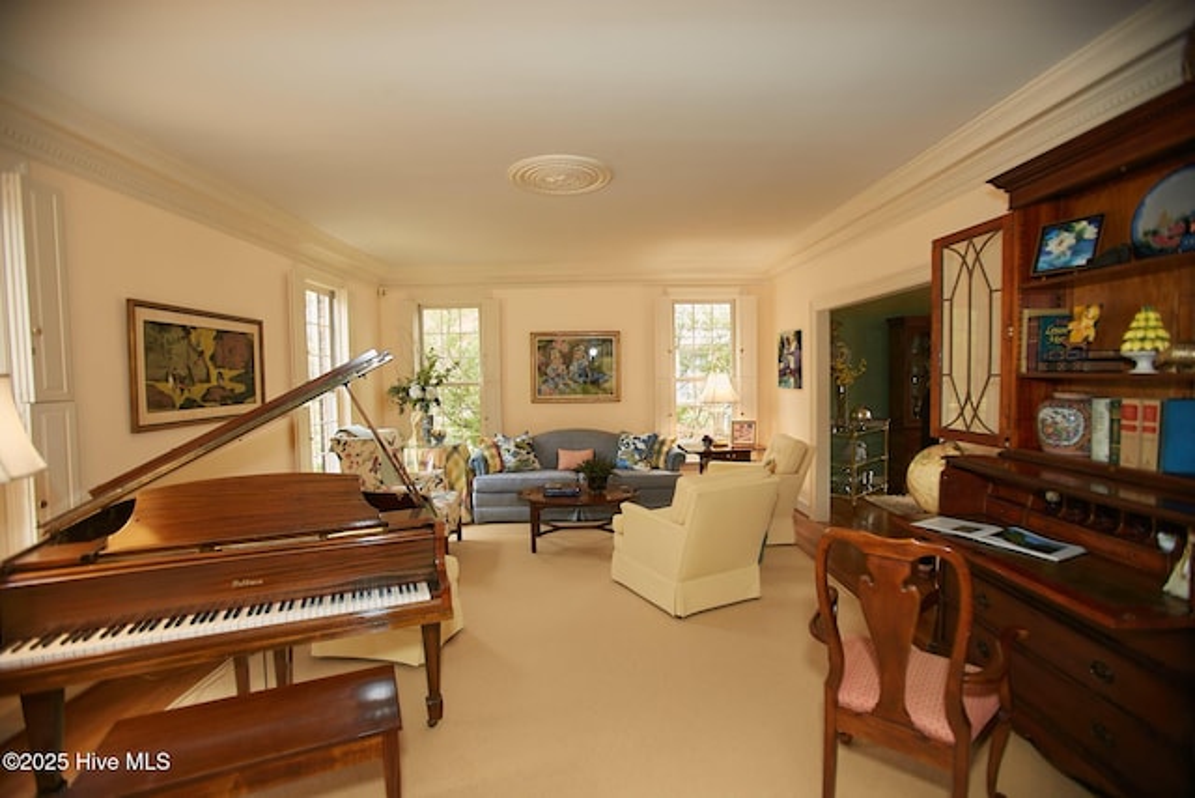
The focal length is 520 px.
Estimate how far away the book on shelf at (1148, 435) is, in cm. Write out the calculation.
Endpoints: (1151, 399), (1148, 470)
Physical size ≈ 24.4 cm
Apparent size = √((1151 − 1148)² + (470 − 399)²) = 71 px
Distance = focal length × physical size ÷ apparent size = 520 × 24.4 ÷ 71 = 178.7 cm
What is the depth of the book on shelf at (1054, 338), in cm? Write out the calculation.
Endpoints: (1054, 314), (1053, 370)
Physical size ≈ 23.7 cm
Apparent size = √((1054 − 1053)² + (370 − 314)²) = 56 px
Distance = focal length × physical size ÷ apparent size = 520 × 23.7 ÷ 56 = 220.1 cm
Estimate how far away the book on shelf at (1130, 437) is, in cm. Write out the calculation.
Endpoints: (1131, 399), (1129, 468)
Physical size ≈ 24.5 cm
Apparent size = √((1131 − 1129)² + (468 − 399)²) = 69 px
Distance = focal length × physical size ÷ apparent size = 520 × 24.5 ÷ 69 = 184.6 cm
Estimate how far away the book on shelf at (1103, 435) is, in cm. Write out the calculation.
Endpoints: (1105, 397), (1104, 463)
Physical size ≈ 24.6 cm
Apparent size = √((1105 − 1104)² + (463 − 397)²) = 66 px
Distance = focal length × physical size ÷ apparent size = 520 × 24.6 ÷ 66 = 193.8 cm
